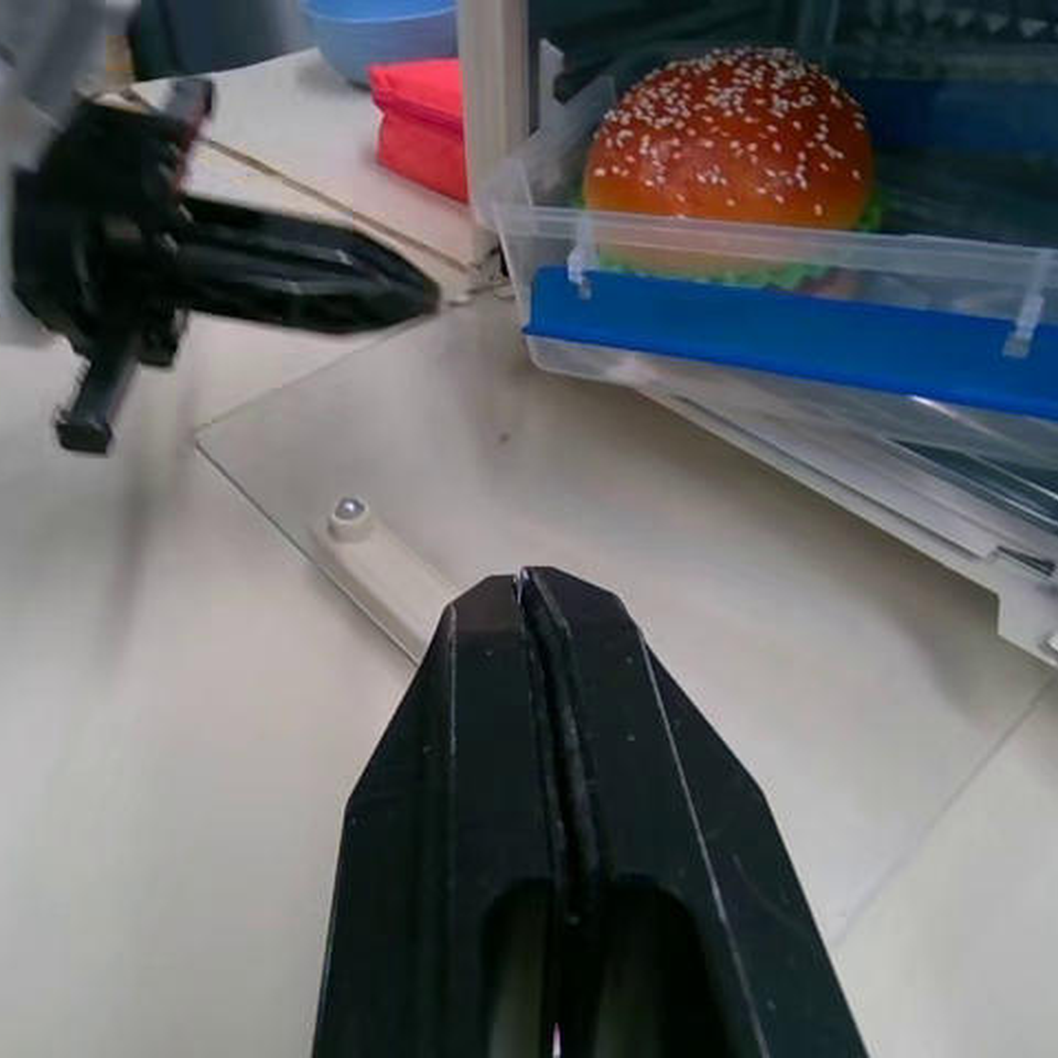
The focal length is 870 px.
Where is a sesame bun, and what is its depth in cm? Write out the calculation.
Location: (735, 135)
Edges: (599, 124), (870, 143)
Apparent size = sqrt((870 - 599)^2 + (143 - 124)^2) = 272 px
True size: about 8.3 cm
Distance = focal length * true size / apparent size = 870 * 8.3 / 272 = 26.5 cm
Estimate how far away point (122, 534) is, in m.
0.299
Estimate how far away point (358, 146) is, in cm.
53.8
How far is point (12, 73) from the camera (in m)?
0.190
